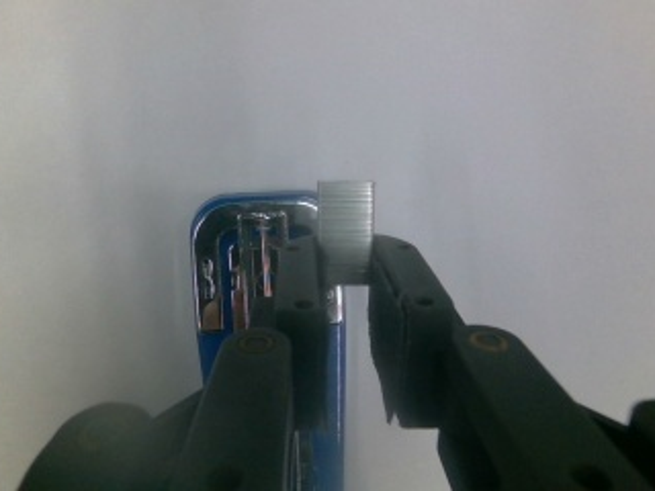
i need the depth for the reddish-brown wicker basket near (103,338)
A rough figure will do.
I can't find the reddish-brown wicker basket in this picture.
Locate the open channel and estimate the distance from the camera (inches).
(254,269), 6 in
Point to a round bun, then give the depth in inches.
The camera can't see the round bun from here.
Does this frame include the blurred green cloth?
No
